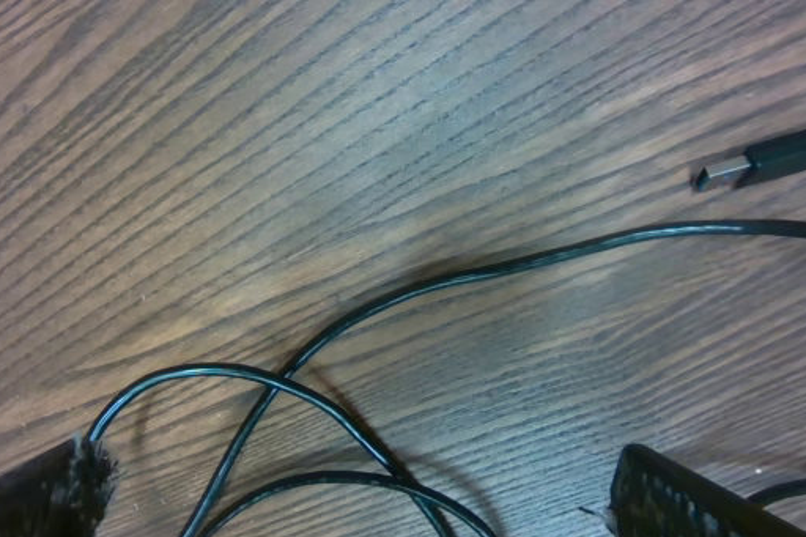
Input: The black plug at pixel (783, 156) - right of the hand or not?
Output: Yes
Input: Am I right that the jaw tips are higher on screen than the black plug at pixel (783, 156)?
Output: No.
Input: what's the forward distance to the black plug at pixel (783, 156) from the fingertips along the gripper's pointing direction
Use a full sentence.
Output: The approach-axis offset between the TCP and the black plug at pixel (783, 156) is 93 mm.
